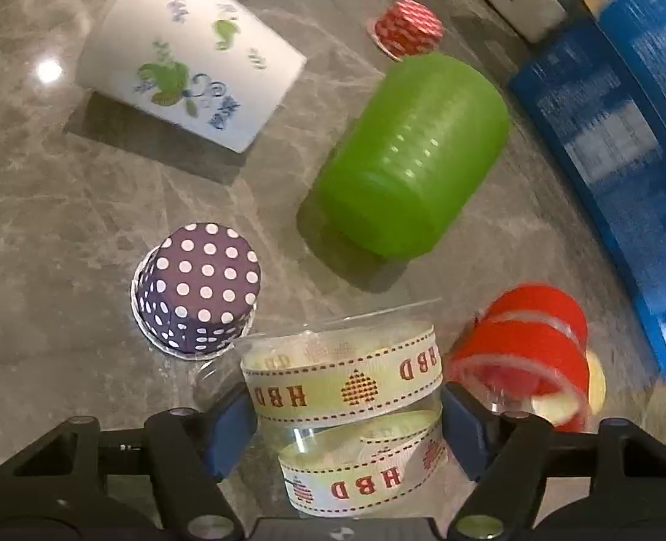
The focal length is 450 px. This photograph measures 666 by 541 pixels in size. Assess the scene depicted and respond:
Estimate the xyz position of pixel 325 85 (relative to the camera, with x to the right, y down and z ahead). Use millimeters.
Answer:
(-5, -109, 256)

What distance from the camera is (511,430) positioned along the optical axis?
0.302 ft

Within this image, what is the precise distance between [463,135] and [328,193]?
6.5cm

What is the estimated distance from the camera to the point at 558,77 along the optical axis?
32.1 centimetres

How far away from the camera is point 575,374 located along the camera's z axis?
16.2 cm

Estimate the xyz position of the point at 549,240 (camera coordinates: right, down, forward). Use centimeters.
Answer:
(15.7, -2.3, 30.7)

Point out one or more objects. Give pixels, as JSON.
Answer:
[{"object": "clear HBD-ribbon cup", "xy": [347, 396]}]

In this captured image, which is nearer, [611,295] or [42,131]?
[42,131]

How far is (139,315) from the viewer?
16.4 cm

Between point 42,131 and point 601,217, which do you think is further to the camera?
point 601,217

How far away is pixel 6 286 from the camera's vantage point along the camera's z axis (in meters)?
0.143

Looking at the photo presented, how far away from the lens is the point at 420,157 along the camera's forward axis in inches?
7.09

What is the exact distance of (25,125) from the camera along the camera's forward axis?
0.543 feet

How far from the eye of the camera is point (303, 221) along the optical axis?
215 mm

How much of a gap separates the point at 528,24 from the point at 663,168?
0.234 meters

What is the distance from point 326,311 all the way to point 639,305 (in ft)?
0.995

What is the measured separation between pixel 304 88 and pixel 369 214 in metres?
0.101

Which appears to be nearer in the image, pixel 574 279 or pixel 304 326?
pixel 304 326
